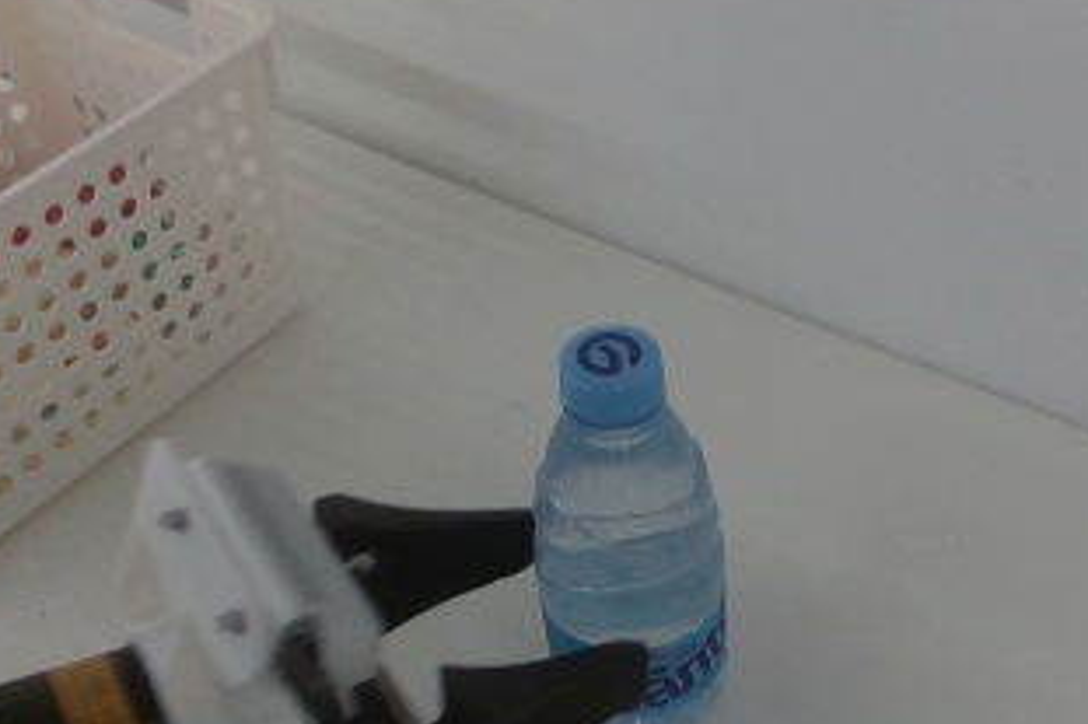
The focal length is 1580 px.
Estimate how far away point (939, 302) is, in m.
0.690
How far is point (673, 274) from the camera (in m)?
0.772
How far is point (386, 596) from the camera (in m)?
0.528
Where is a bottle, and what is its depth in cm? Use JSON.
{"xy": [631, 540], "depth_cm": 49.9}
